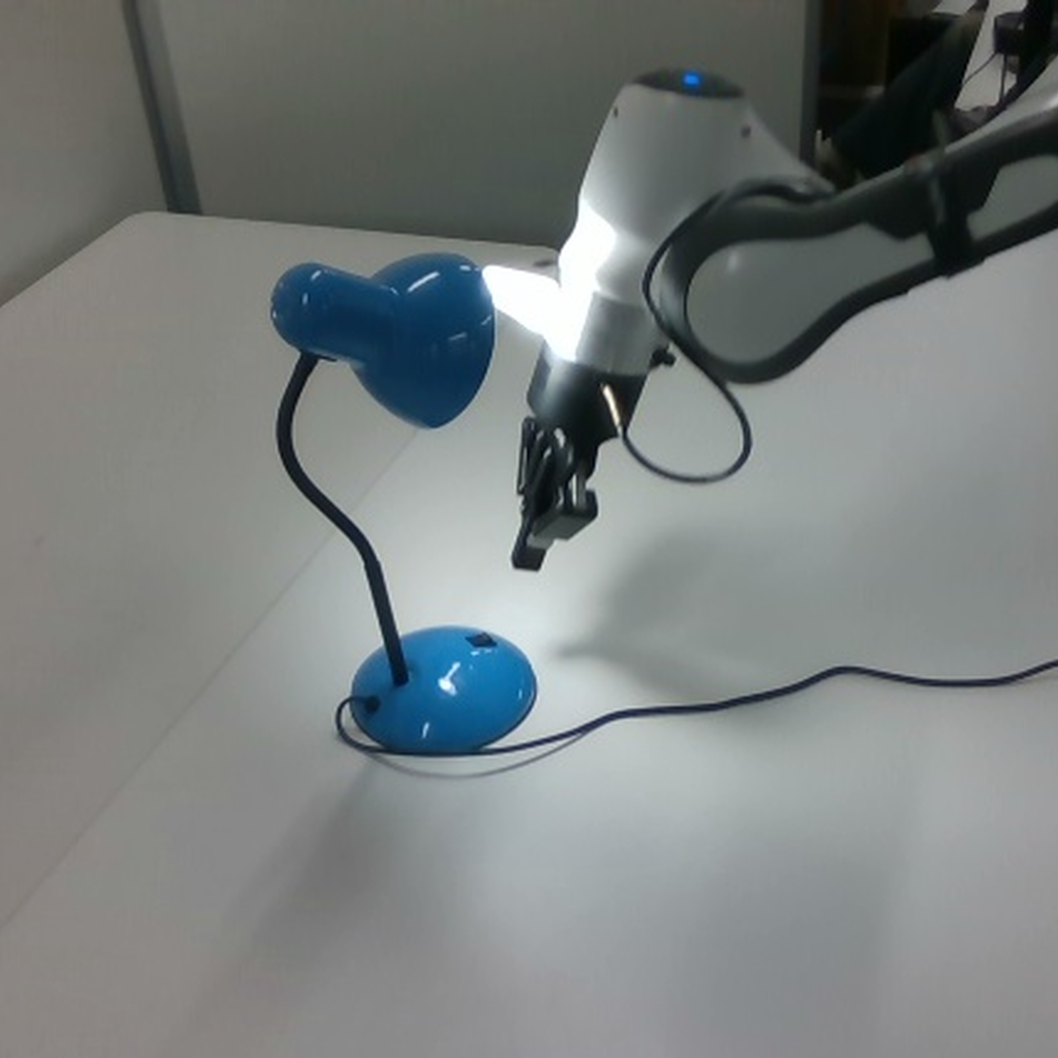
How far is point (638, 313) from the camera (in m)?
0.945
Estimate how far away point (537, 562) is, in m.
1.083
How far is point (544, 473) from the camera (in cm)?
103.4
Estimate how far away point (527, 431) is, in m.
1.090
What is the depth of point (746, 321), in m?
0.830
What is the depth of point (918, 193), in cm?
79.7
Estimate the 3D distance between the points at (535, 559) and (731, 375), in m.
0.266
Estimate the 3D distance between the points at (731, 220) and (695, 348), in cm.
7.4
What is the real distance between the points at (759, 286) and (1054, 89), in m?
0.182
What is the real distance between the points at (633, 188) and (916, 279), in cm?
18.8
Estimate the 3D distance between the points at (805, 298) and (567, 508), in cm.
24.3
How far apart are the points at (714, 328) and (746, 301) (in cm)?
2.4
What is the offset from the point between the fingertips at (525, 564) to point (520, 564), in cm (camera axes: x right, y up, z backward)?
-0.4, 0.0, 1.1
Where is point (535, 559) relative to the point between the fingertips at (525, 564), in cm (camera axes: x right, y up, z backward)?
0.7, 0.3, 1.7
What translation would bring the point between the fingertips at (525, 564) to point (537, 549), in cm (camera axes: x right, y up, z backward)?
0.9, 1.0, 2.4
